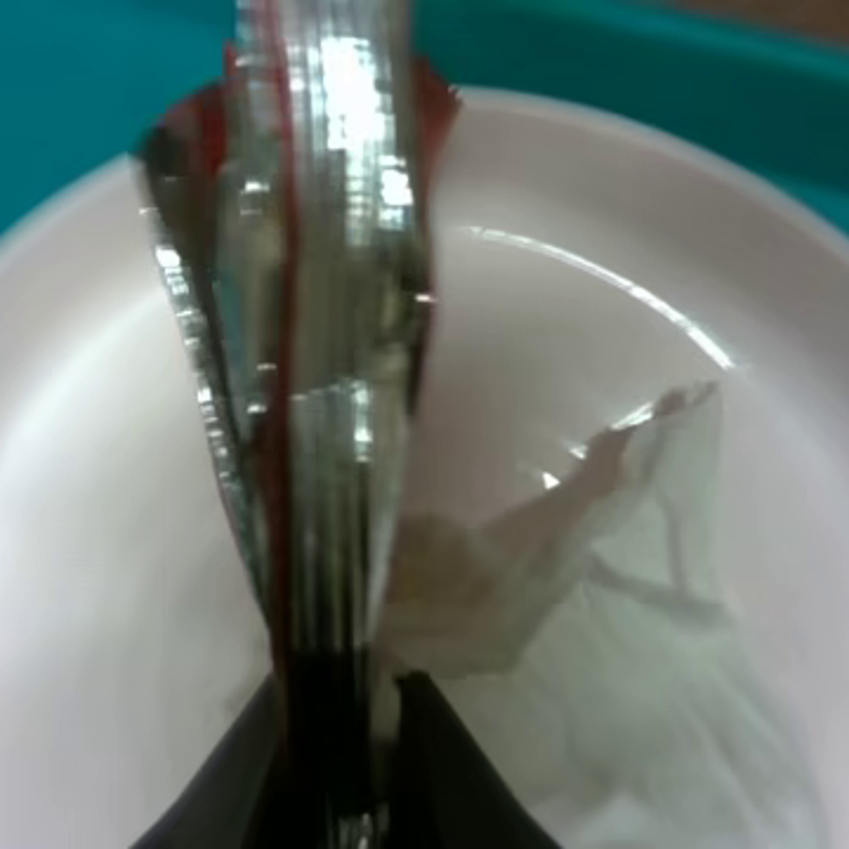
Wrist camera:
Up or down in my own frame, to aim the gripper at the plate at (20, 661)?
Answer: Down.
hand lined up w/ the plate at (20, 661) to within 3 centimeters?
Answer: no
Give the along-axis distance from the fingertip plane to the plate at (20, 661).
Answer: About 31 millimeters.
